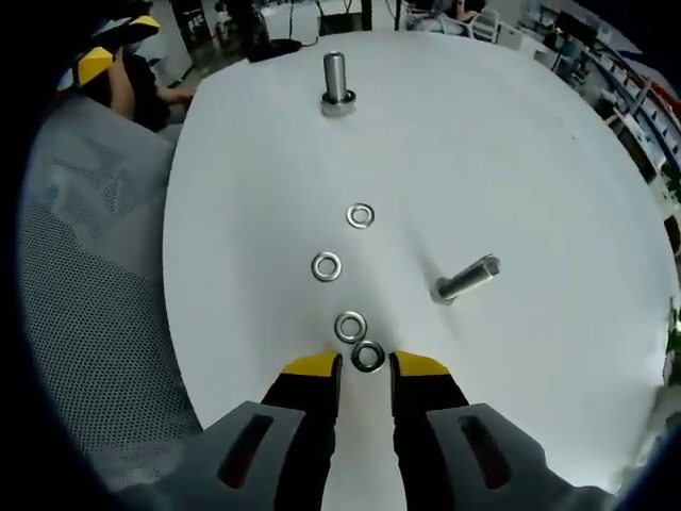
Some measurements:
The estimated depth of pixel (479,193) from the camera is 0.156 m.
From the viewpoint of this photo, pixel (288,360) is 0.120 m away.
The distance between the lens and pixel (444,411) is 0.057 m.
The actual distance between pixel (488,328) and pixel (479,193) is close to 0.104 m.
The camera sees pixel (256,348) at a depth of 0.122 m.
The distance from the camera to pixel (502,381) comes out to 0.108 m.
